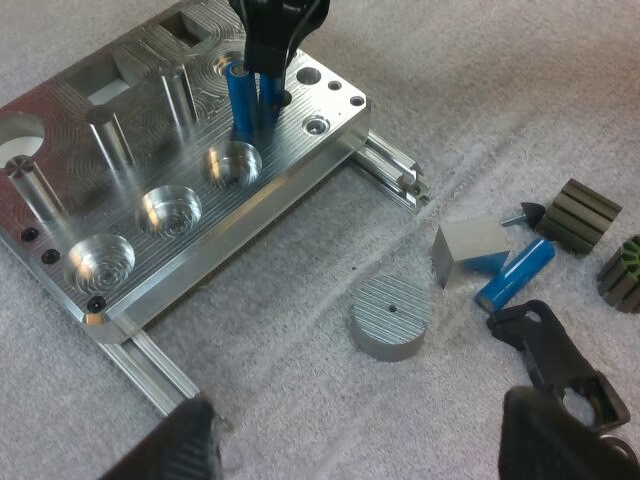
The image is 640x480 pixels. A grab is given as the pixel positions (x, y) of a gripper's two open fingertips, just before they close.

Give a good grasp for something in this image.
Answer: [[143, 98], [218, 109]]

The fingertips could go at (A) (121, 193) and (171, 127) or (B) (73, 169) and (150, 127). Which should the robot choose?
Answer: B

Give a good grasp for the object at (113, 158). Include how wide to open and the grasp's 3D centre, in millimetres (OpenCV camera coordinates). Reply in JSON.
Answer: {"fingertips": [[85, 160], [144, 139]], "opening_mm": 39, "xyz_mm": [-140, -65, 395]}

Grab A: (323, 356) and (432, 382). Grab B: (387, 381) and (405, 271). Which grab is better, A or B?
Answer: B

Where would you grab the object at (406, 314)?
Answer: [[336, 309], [441, 334]]

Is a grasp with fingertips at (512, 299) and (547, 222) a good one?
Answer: No

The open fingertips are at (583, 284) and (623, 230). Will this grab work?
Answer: No

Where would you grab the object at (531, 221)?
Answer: [[542, 190], [623, 236]]

